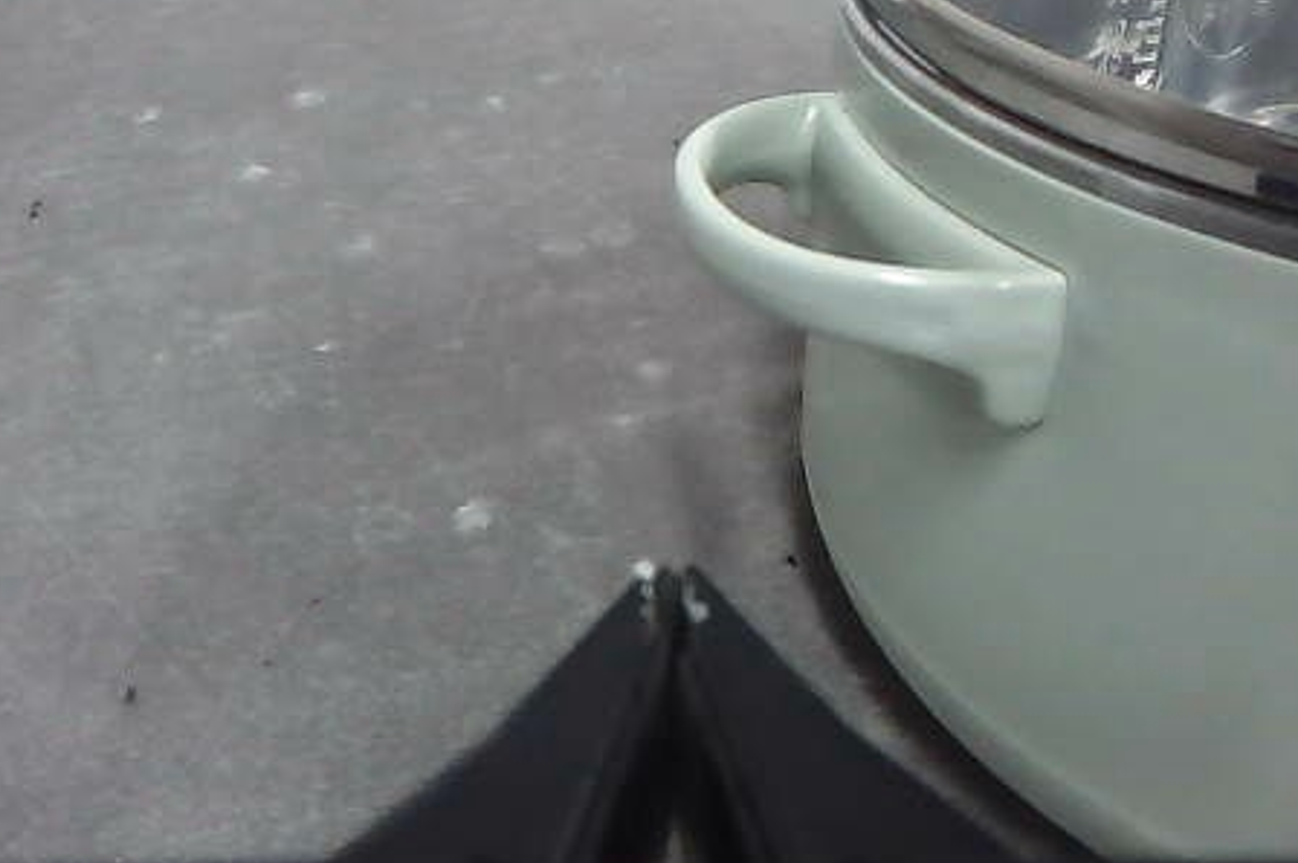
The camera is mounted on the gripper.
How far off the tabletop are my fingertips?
~11.7 centimeters
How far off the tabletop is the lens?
~21.3 centimeters
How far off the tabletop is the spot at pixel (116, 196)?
~0.0 centimeters
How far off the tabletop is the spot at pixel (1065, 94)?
~14.2 centimeters
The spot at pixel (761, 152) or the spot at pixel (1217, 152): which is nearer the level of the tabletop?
the spot at pixel (761, 152)
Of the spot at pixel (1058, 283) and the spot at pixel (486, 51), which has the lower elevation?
the spot at pixel (486, 51)
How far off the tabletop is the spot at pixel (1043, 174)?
~13.2 centimeters
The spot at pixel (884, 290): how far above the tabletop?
~11.7 centimeters
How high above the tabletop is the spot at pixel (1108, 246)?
~12.6 centimeters
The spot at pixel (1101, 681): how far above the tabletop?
~5.5 centimeters
